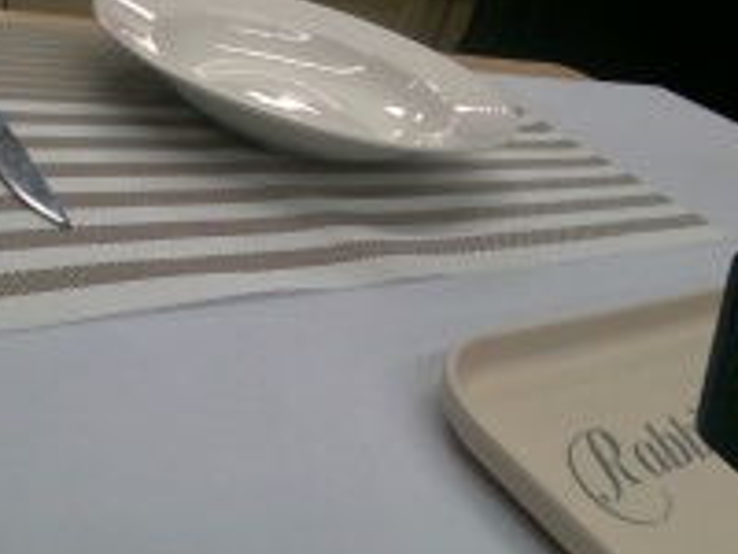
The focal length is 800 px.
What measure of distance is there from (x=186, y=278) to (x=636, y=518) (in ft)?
0.47

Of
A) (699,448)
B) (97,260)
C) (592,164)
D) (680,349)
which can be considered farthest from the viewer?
(592,164)

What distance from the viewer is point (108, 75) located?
1.240 feet

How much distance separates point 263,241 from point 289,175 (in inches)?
2.63

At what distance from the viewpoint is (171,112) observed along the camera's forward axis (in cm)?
36.3

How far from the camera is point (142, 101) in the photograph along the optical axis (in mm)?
364

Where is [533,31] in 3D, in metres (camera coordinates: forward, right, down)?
(1.537, 0.292, -0.450)

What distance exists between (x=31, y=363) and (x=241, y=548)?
0.07 meters

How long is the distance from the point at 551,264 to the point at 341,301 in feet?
0.41

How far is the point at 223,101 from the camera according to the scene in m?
0.30

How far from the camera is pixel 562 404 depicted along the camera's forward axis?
0.26 metres

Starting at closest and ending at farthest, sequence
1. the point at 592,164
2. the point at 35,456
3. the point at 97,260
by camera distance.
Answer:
1. the point at 35,456
2. the point at 97,260
3. the point at 592,164

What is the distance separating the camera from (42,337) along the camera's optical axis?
202 mm

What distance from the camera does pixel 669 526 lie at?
228mm

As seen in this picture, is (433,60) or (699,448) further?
(433,60)

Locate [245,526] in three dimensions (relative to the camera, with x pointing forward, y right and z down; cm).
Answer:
(17.6, -2.8, 5.5)

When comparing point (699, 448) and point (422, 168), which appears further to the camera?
point (422, 168)

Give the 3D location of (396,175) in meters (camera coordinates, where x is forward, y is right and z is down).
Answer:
(0.389, 0.012, -0.048)

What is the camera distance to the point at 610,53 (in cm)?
132.7

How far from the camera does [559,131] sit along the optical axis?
1.839 ft

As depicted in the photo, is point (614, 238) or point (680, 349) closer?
point (680, 349)

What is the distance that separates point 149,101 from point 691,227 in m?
0.30

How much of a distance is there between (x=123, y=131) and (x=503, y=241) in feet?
0.56
